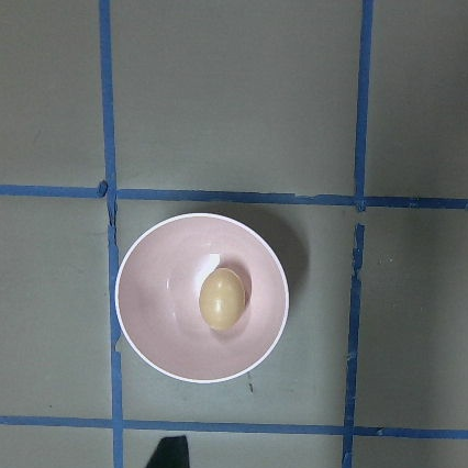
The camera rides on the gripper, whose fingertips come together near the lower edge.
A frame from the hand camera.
Operator: If I want the jaws centered on the pink bowl at pixel (164, 269) vertically in the wrist view, how far up or down do I go in cm? Use signs: + is down.
Robot: -1.8
Operator: Tell me which way, left or right, the TCP should go for the egg at pixel (223, 297).
Robot: left
Operator: Compute the lateral displacement of the pink bowl at pixel (164, 269) from the center of the fingertips. Measure in cm. Count left as positive.
Robot: +14.5
